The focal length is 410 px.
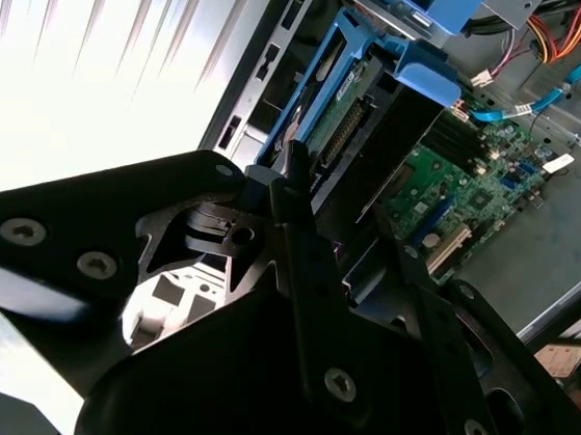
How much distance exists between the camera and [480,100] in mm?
422

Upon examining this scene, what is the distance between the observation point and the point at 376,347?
82 mm

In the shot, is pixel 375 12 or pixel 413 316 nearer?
pixel 413 316

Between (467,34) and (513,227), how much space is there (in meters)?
0.240

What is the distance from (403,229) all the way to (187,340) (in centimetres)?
45.7

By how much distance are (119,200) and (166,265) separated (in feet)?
0.073

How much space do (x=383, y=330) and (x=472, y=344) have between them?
1.51 inches

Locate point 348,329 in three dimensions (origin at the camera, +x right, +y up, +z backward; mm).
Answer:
(11, -21, -79)

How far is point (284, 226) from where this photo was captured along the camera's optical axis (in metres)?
0.099

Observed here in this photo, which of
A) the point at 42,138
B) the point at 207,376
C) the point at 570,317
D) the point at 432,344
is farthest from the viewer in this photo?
the point at 42,138

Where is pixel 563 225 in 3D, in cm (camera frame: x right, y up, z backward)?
(28.2, -0.9, -41.5)

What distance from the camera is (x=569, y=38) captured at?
1.091ft

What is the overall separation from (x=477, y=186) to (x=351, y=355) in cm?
44.6

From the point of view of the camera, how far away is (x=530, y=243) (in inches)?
17.55

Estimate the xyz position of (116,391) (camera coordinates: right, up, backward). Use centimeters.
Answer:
(-2.4, -2.4, -5.7)

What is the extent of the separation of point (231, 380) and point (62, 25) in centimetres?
46.2

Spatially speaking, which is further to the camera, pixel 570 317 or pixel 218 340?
pixel 570 317

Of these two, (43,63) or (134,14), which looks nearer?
(134,14)

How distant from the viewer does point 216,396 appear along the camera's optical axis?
0.206 ft

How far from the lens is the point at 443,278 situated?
535 millimetres

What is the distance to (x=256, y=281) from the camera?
0.331 feet

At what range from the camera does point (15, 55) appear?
426 mm

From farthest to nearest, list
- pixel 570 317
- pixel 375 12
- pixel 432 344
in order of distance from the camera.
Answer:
1. pixel 570 317
2. pixel 375 12
3. pixel 432 344
